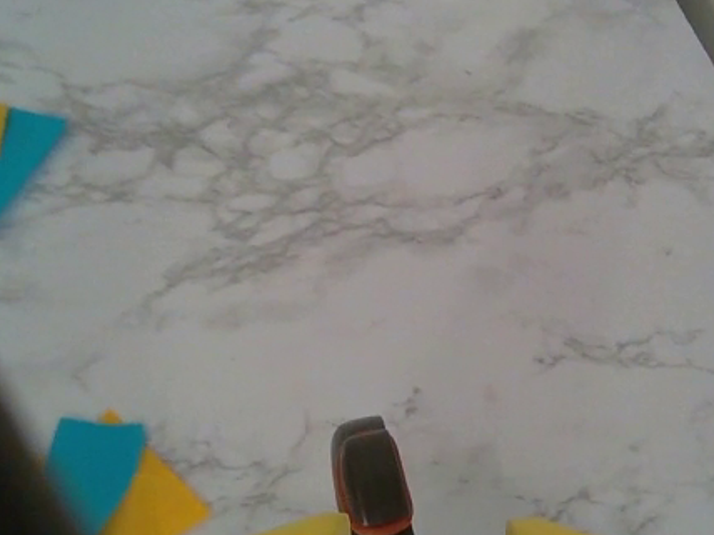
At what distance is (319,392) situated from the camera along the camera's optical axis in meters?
0.313

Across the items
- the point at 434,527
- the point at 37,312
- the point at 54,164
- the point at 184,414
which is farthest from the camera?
the point at 54,164

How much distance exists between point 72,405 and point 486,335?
197mm

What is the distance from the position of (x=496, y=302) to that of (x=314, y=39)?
21.1cm

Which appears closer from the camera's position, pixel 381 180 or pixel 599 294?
pixel 599 294

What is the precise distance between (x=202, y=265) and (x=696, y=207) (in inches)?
11.34

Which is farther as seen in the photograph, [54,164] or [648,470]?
[54,164]

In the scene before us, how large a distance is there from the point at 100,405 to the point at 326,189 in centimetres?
15.9

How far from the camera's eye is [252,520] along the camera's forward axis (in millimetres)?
284

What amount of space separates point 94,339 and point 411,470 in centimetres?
16.2

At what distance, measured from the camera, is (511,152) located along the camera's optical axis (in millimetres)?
393

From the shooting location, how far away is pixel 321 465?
296 millimetres

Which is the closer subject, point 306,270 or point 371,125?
point 306,270

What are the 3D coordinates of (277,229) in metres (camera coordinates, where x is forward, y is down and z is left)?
(0.358, -0.020, 0.041)

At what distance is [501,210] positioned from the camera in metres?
0.371

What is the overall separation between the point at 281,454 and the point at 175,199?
0.151 m

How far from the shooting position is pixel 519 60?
1.420 ft

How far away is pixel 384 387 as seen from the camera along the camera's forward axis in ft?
1.037

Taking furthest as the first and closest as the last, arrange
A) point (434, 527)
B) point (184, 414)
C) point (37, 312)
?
point (37, 312) → point (184, 414) → point (434, 527)

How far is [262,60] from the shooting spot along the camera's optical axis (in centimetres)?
41.7

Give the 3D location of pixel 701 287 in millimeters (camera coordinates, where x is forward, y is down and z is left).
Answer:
(353, 11, -195)

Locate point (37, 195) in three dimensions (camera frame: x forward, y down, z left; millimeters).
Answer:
(360, -37, 165)

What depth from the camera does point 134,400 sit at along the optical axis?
30.8 cm
